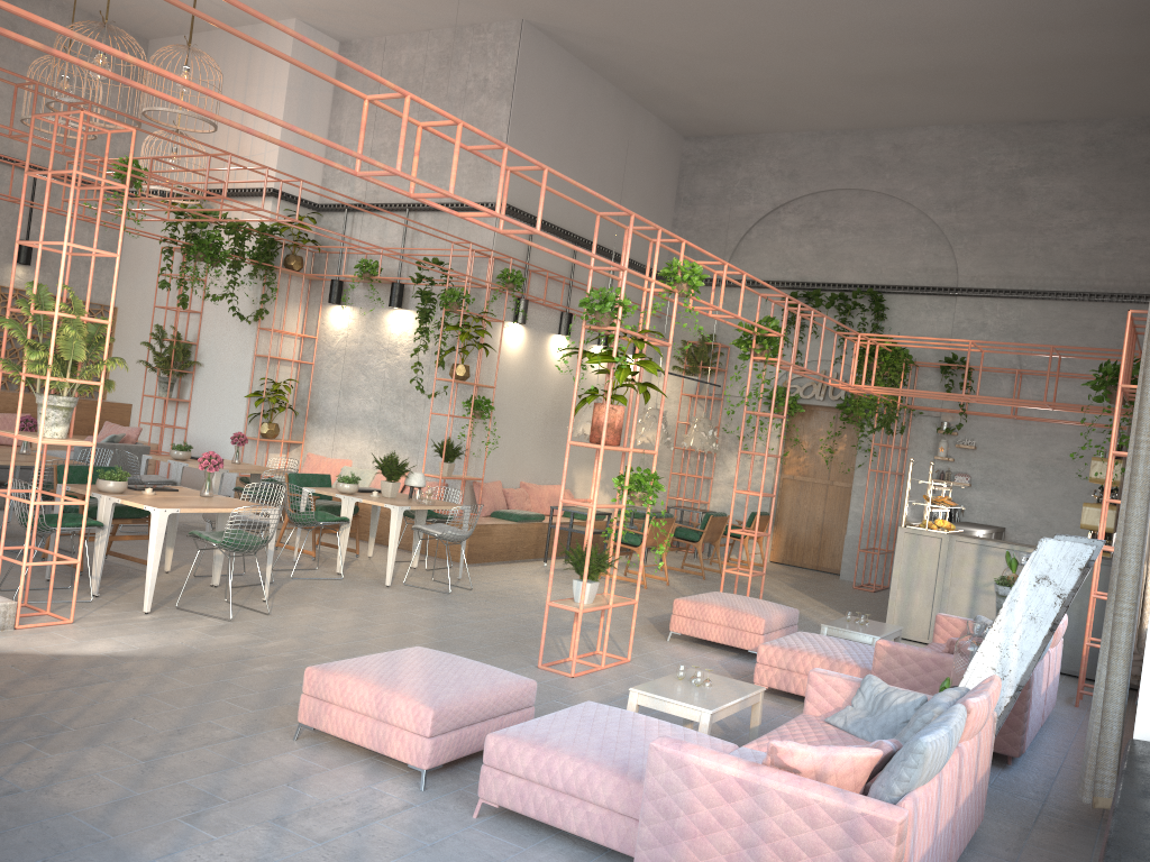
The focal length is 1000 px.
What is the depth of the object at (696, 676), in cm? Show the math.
Edges: (677, 673), (710, 680)
Physical size ~ 20.6 cm
Apparent size = sqrt((710 - 677)**2 + (680 - 673)**2) = 34 px
Distance from the camera = focal length * physical size / apparent size = 1000 * 20.6 / 34 = 605.9 cm
